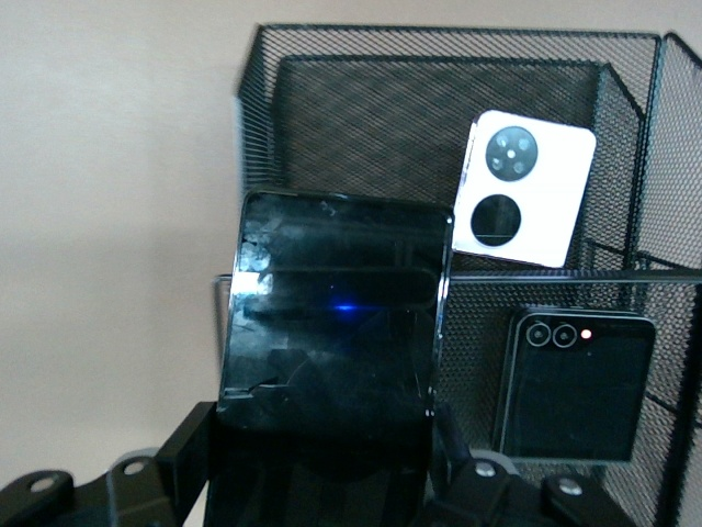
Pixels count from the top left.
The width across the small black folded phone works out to 0.075 metres.
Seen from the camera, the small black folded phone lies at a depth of 0.216 metres.
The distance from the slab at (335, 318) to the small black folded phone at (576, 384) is 0.151 metres.
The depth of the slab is 0.135 metres.
